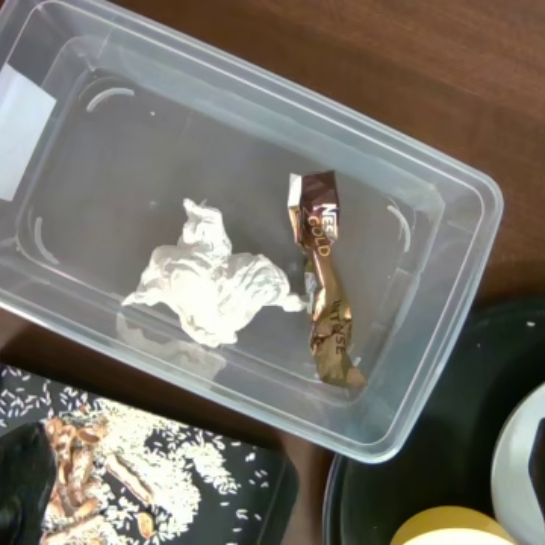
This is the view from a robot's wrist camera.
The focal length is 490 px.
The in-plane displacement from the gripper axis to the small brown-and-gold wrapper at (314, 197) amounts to 12 millimeters to the right and 32 millimeters down.
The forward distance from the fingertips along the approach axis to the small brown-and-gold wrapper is 264 millimeters.
